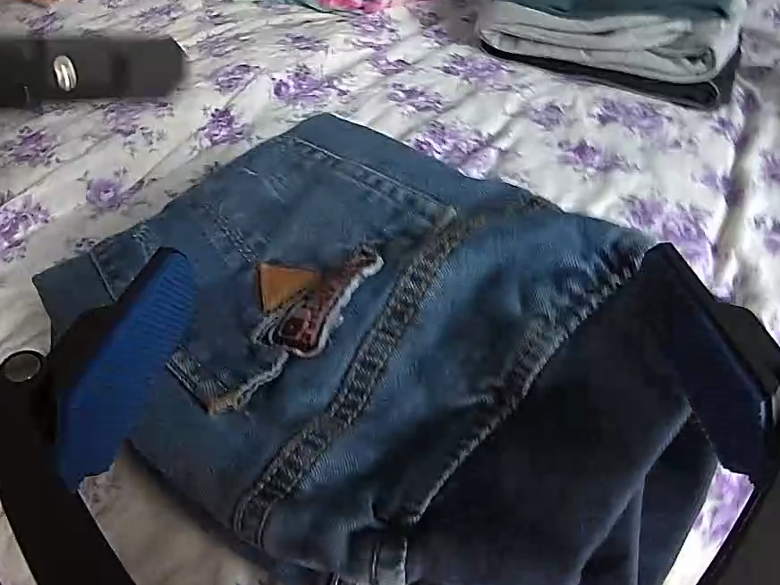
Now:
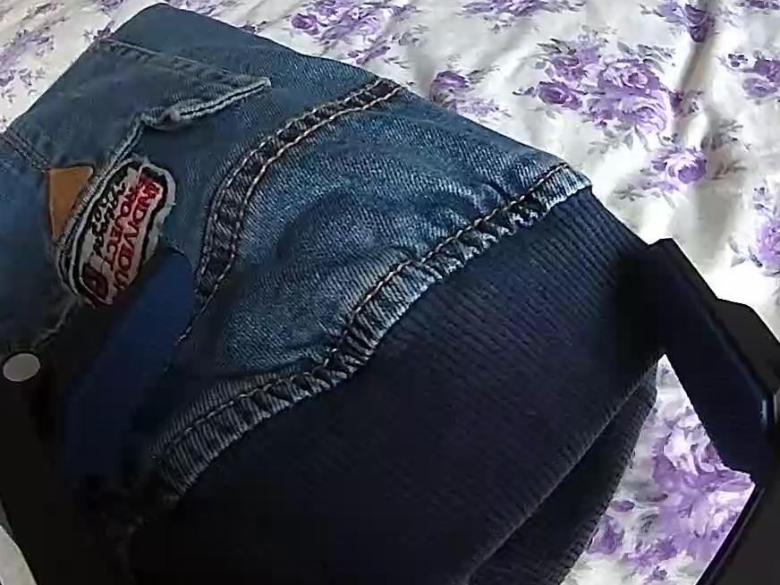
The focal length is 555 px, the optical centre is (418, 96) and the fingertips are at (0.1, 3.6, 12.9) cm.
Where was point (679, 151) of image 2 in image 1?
[717, 285]
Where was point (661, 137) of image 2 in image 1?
[705, 273]
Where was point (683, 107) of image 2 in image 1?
[720, 254]
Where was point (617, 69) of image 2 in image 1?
[676, 222]
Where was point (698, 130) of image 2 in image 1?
[730, 270]
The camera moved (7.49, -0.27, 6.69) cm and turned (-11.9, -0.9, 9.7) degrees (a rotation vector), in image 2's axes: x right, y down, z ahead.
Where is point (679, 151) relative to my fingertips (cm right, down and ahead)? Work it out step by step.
Same point in image 1: (717, 285)
Lens distortion: too large to triangulate
Depth ≈ 19.6 cm
Right of the camera ≈ 10.0 cm
Down from the camera ≈ 2.1 cm
Offset = (right, down, depth) - fingertips = (10.0, 2.1, 19.6) - (0.1, 3.6, 12.9) = (9.9, -1.5, 6.7) cm
Would closing now pinch that exact spot? no
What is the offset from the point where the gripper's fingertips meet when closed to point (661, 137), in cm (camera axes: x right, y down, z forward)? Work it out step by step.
Same point in image 1: (705, 273)
Lens distortion: too large to triangulate
Depth ≈ 20.3 cm
Right of the camera ≈ 9.5 cm
Down from the camera ≈ 1.6 cm
Offset = (right, down, depth) - fingertips = (9.5, 1.6, 20.3) - (0.1, 3.6, 12.9) = (9.4, -2.0, 7.4) cm
Would closing now pinch that exact spot? no
